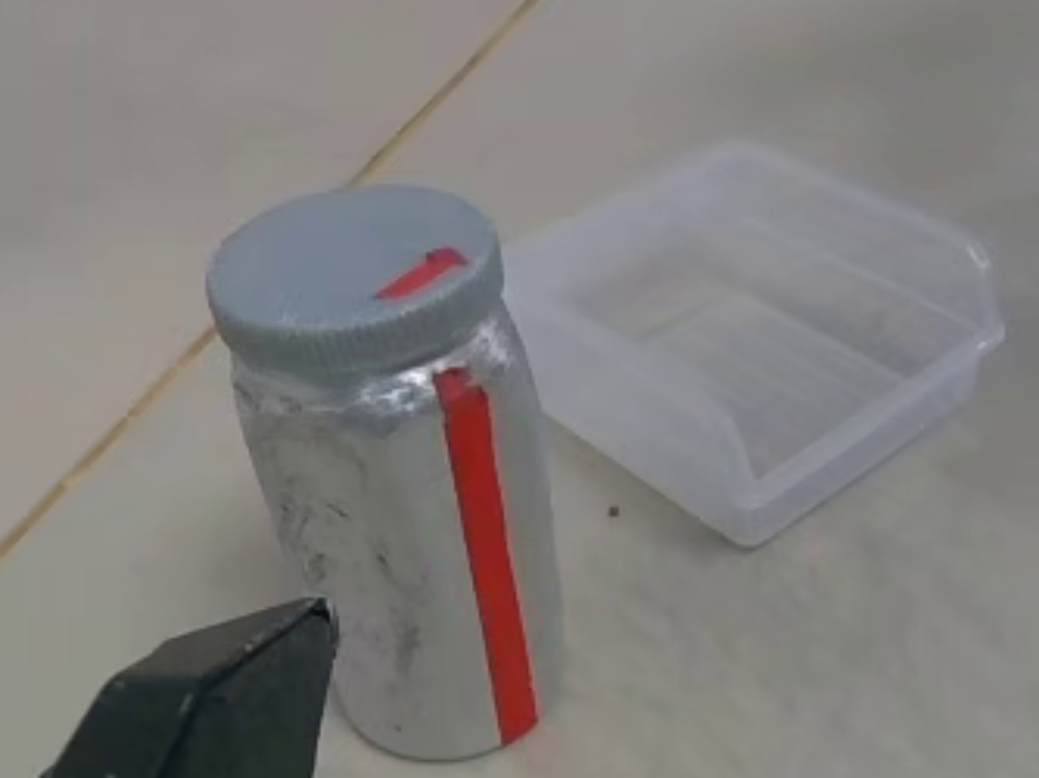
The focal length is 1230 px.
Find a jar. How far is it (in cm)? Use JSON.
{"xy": [381, 365], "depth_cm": 19.9}
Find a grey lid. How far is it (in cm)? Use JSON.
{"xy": [297, 284], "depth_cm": 19.8}
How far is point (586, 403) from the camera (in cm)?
32.3
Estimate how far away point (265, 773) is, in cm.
8.6
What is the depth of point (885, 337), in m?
0.35
